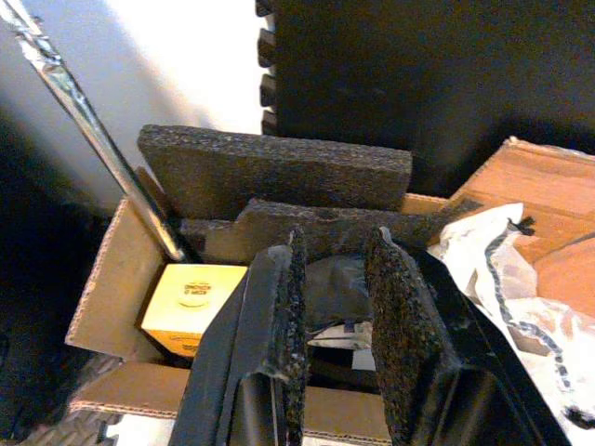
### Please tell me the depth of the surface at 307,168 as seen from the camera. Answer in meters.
0.305 meters or so.

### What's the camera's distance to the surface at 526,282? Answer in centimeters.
It's 32.2 centimeters away.

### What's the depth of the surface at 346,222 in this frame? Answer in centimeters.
The depth is 32.5 centimeters.

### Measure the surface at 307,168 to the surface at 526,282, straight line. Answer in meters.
0.214 meters or so.

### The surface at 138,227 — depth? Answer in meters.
Close to 0.374 meters.

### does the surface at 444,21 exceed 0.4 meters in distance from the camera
no

